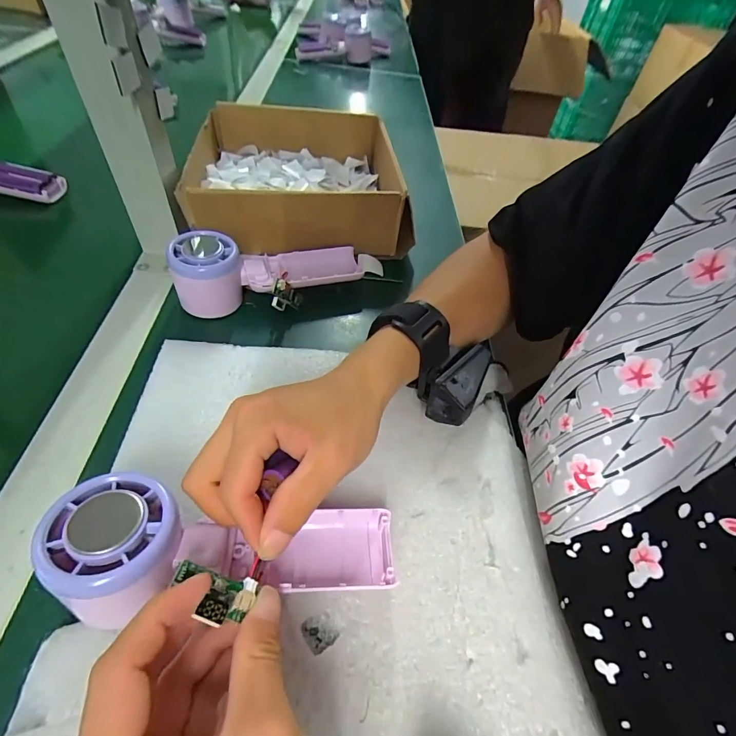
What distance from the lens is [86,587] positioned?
163 millimetres

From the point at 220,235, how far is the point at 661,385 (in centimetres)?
32.9

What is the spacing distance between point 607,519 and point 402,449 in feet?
0.418

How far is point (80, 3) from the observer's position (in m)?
0.248

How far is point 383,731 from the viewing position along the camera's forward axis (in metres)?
0.187

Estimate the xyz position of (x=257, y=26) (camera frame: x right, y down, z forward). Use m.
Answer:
(-0.324, -0.998, 1.162)

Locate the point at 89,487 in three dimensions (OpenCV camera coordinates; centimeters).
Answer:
(-13.4, 5.8, 19.1)

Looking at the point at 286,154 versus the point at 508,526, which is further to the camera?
the point at 286,154

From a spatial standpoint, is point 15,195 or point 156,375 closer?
point 156,375

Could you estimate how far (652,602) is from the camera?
0.175m

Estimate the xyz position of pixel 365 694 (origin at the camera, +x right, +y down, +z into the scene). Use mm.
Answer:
(-1, 161, 196)

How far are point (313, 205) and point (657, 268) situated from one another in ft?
0.921

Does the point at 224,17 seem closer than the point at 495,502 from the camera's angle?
No

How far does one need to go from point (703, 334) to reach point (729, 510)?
74mm

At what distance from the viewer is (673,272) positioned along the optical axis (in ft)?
0.607

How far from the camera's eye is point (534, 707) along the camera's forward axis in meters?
0.195

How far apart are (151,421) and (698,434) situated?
1.011 ft

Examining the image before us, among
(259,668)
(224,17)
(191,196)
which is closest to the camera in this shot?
(259,668)

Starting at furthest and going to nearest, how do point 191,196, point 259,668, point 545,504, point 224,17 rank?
point 224,17, point 191,196, point 545,504, point 259,668

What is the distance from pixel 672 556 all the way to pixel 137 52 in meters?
0.451

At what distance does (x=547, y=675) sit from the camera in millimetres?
203

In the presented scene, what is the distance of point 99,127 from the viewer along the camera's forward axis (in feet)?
1.032

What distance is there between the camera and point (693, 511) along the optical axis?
0.533ft
